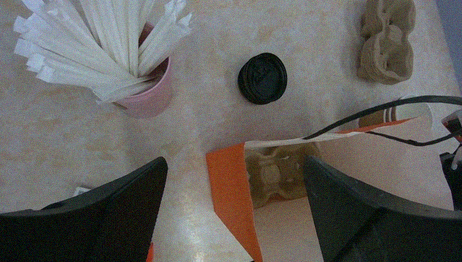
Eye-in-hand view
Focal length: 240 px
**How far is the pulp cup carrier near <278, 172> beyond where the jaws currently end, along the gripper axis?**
15.3 centimetres

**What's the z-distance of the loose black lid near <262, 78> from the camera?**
45.5 centimetres

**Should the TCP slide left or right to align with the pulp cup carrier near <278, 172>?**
Right

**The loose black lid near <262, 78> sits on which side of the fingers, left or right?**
Right

